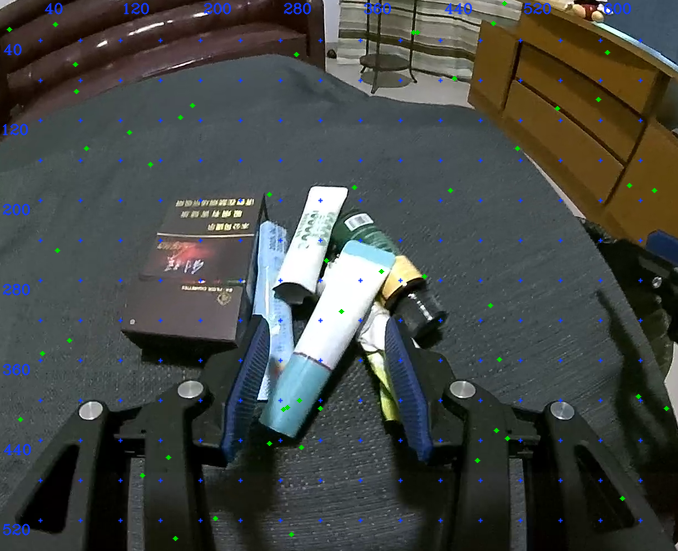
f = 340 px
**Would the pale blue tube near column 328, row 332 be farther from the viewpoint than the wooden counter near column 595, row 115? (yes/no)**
No

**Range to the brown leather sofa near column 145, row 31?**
123.0 cm

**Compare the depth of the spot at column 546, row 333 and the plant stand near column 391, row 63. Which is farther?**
The plant stand near column 391, row 63

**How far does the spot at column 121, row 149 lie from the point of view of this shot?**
25.0 cm

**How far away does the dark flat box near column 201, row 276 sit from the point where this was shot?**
14.4 cm

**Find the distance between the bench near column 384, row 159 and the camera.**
23.2 cm

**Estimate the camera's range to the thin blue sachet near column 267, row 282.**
15.2 cm

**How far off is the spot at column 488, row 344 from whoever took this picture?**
14.6 cm

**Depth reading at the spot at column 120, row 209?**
20.0 cm

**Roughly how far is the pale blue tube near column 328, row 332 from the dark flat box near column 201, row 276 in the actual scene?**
6.2 cm

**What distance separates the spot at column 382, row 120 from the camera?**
26.9 cm

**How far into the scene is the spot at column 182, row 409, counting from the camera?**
6.8 cm

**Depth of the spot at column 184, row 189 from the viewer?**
21.2 cm

